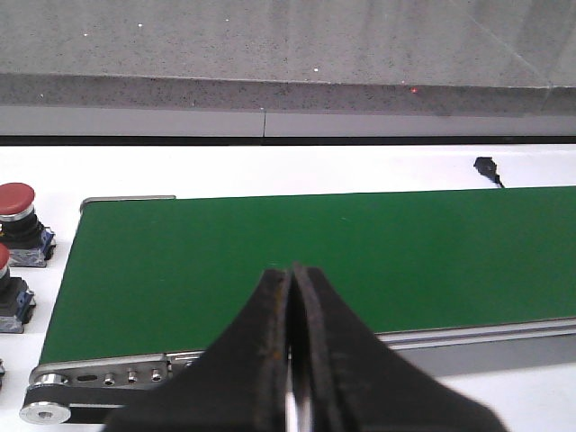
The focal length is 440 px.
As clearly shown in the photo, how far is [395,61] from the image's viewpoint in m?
0.593

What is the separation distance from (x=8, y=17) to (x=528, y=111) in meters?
0.706

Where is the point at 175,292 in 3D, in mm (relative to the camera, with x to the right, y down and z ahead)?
(-82, 70, 320)

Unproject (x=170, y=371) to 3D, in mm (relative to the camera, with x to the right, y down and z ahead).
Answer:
(-76, 113, 288)

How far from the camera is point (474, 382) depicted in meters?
0.358

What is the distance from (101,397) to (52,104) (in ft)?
1.209

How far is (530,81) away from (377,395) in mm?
628

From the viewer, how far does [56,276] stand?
40.3 cm

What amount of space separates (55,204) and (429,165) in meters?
0.452

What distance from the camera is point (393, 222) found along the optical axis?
1.299ft

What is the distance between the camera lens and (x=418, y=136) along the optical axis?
62.2cm

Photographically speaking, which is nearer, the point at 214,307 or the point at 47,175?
the point at 214,307

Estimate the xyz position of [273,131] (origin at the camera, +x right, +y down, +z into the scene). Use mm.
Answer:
(-21, -85, 586)

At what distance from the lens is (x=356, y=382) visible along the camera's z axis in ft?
0.215

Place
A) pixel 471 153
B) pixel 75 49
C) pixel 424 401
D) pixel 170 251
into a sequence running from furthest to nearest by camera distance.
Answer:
pixel 471 153, pixel 75 49, pixel 170 251, pixel 424 401

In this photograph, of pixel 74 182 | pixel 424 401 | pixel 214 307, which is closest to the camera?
pixel 424 401

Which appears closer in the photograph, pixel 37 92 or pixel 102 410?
pixel 102 410

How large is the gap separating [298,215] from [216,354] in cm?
32.1

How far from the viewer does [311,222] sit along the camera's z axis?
38.8cm

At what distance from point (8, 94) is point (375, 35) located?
48.9 centimetres

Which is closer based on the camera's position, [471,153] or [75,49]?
[75,49]

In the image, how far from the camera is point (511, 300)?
1.113ft

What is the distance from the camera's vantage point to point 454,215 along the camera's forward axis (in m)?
0.409
